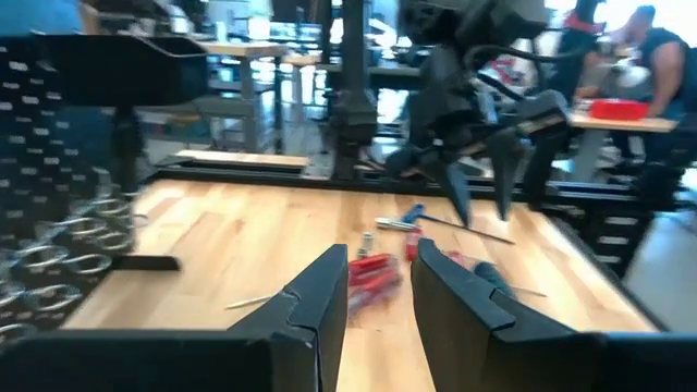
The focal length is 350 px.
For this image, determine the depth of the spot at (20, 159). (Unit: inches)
about 10.5 in
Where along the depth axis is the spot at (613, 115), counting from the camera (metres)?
about 2.044 m
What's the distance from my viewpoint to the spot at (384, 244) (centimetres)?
about 51.5 cm
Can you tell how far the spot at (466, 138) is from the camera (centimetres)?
about 34.5 cm
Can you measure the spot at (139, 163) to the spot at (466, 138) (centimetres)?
about 32.6 cm
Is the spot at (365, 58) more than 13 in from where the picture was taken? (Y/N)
Y
